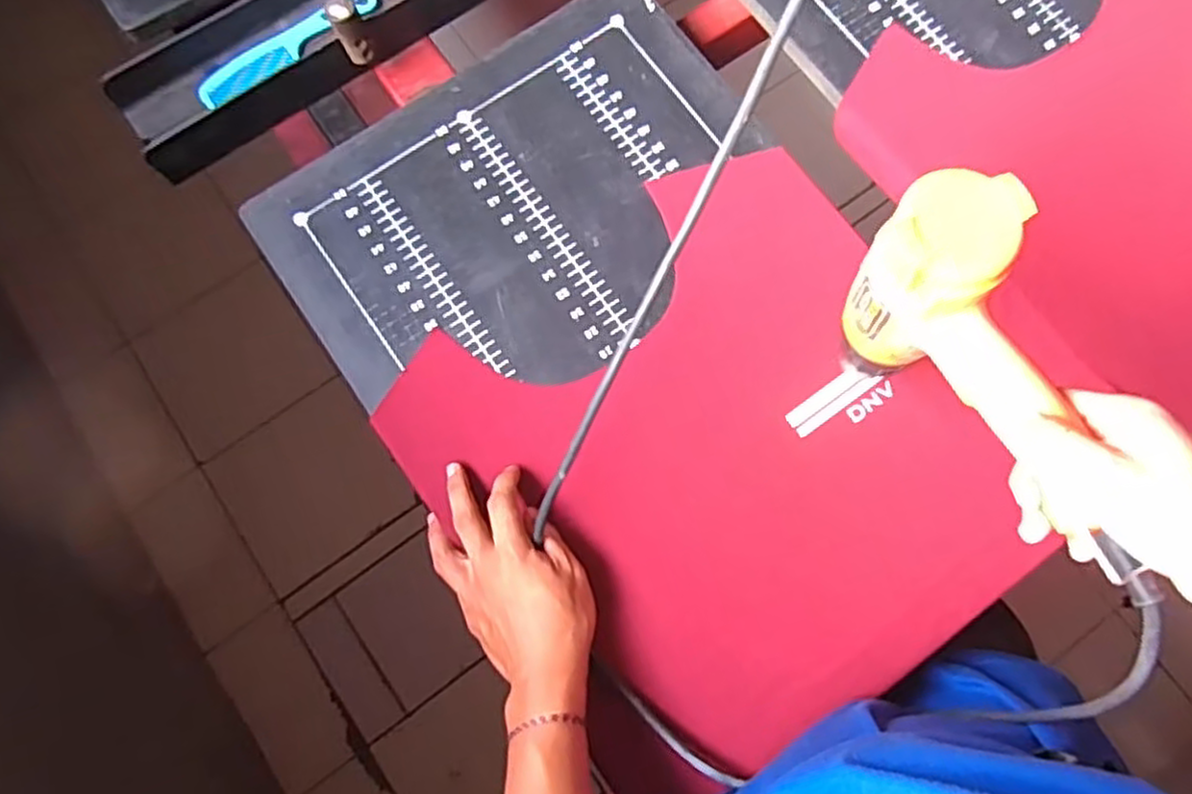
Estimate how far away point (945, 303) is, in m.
0.37
